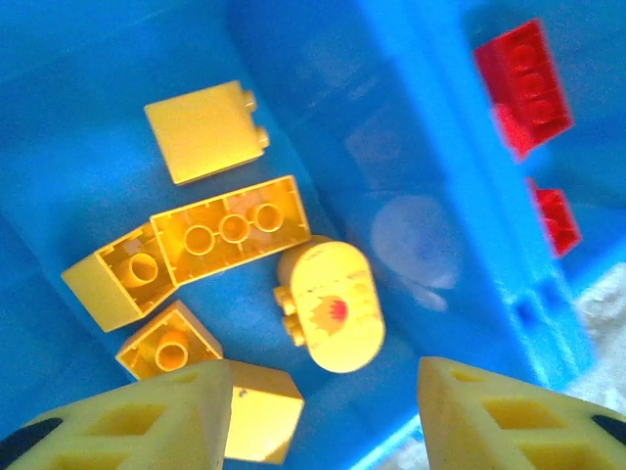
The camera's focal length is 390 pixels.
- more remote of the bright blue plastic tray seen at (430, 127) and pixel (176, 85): Pixel (176, 85)
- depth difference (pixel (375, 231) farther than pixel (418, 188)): 2 inches
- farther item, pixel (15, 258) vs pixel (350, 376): Pixel (350, 376)
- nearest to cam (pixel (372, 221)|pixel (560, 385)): Pixel (560, 385)
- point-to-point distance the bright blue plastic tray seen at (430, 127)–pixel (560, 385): 4 inches
